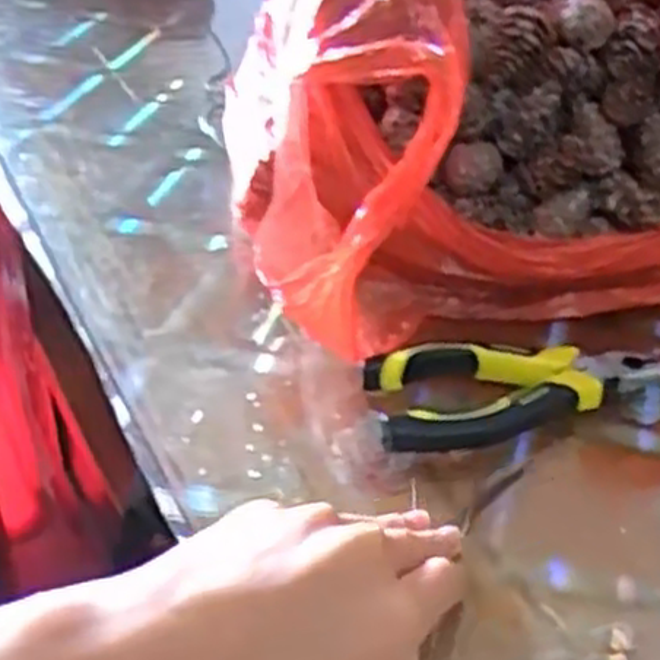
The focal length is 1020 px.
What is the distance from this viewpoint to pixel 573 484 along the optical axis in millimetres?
401

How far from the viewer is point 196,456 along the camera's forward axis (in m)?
0.412

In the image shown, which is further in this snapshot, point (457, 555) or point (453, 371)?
point (453, 371)

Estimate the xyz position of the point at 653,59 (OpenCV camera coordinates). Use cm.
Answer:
(14.3, -12.0, 44.3)

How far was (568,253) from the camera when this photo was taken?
448 millimetres

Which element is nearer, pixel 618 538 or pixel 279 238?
pixel 618 538

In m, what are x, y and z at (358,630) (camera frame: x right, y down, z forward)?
(0.008, 0.083, 0.281)

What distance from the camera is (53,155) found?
60.2 centimetres

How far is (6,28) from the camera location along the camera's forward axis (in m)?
0.720

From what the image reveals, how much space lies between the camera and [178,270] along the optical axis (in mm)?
515

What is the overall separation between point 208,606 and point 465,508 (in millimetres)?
144

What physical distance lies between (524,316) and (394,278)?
0.211 ft

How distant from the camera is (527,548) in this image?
0.375m

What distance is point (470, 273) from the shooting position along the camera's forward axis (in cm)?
48.3

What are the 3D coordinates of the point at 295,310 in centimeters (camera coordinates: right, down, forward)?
(-1.4, -0.8, 44.6)

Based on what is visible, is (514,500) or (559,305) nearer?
(514,500)

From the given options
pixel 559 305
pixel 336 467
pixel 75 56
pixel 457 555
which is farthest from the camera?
pixel 75 56

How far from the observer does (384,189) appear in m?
0.426

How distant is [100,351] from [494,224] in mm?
184

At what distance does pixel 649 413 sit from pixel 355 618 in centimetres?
21.5

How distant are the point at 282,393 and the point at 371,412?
0.132 feet

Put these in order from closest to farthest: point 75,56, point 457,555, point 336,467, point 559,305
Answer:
point 457,555
point 336,467
point 559,305
point 75,56

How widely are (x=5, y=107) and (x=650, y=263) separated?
1.290 feet
